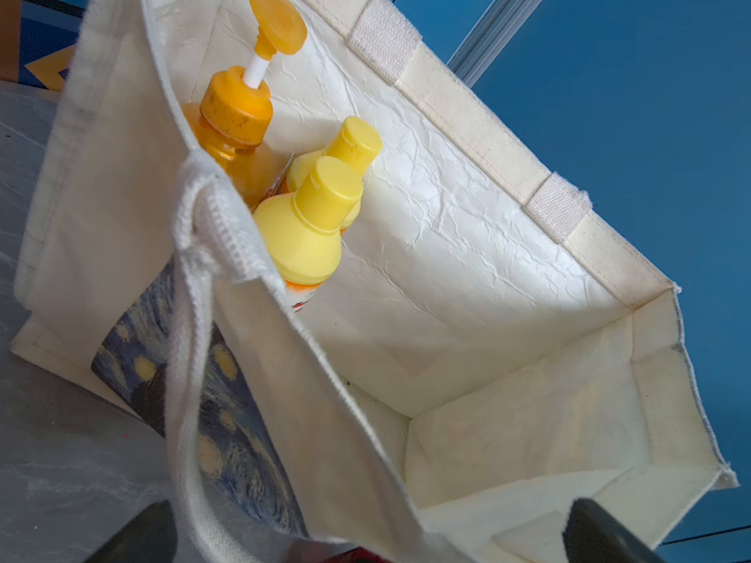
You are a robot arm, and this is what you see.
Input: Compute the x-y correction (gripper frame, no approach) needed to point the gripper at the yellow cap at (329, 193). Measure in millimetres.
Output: left by 23 millimetres and up by 39 millimetres
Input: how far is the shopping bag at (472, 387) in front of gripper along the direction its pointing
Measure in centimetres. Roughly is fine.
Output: approximately 26 centimetres
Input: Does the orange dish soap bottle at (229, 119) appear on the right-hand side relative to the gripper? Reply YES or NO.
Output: NO
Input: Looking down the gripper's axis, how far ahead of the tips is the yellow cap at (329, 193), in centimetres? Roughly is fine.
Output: approximately 14 centimetres
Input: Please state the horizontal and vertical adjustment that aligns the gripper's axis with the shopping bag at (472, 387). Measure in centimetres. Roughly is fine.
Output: right by 10 centimetres and down by 17 centimetres
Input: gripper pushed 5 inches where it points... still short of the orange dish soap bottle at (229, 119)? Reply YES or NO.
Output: YES
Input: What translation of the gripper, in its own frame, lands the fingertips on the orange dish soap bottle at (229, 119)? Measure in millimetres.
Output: left by 77 millimetres, up by 70 millimetres and forward by 169 millimetres
